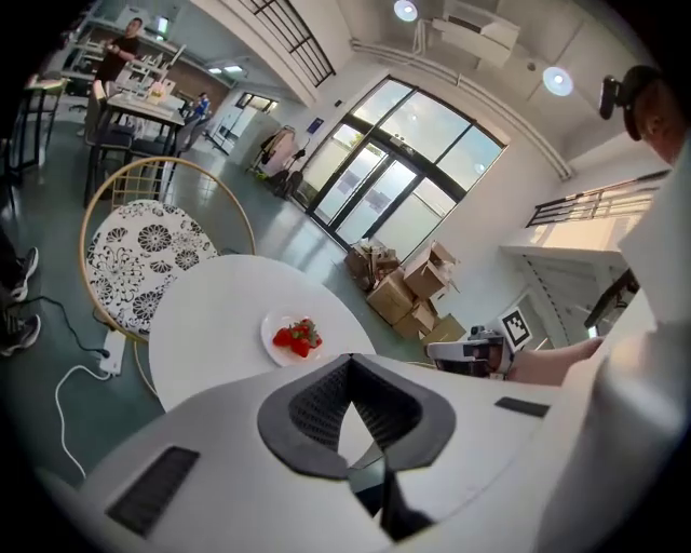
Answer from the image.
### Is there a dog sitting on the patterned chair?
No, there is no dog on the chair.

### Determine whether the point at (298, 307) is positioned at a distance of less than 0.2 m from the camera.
No

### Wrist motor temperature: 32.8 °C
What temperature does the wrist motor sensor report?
32.8 °C

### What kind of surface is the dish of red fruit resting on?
It is resting on a round white table.

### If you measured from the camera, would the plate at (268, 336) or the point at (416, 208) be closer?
I'd say the plate at (268, 336).

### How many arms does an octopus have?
An octopus has eight arms.

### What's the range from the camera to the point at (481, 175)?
It's 2.59 m away.

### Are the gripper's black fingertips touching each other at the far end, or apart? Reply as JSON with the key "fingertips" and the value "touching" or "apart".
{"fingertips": "touching"}

